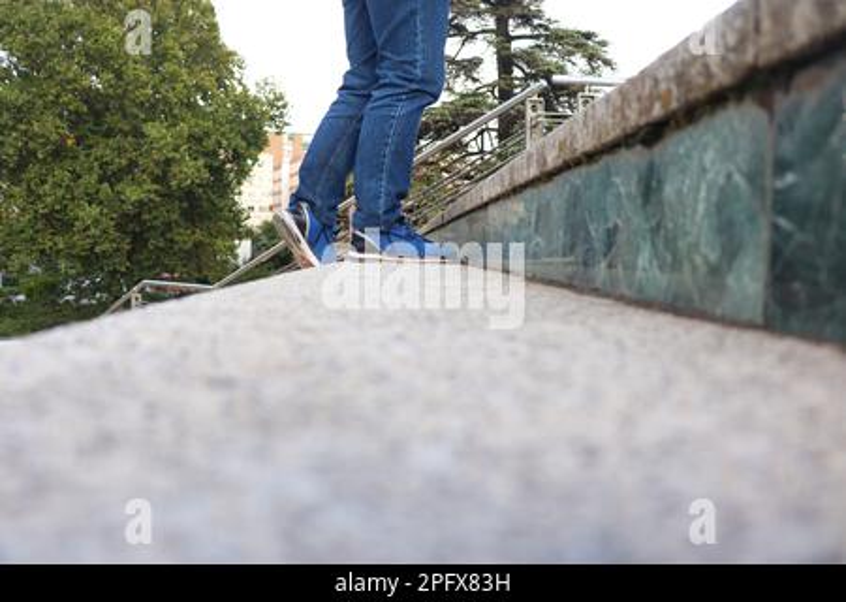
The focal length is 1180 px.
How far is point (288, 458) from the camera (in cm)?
159.9
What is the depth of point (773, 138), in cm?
189.3
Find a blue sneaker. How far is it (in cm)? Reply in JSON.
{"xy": [399, 245], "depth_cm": 304.7}
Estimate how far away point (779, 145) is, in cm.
188.3
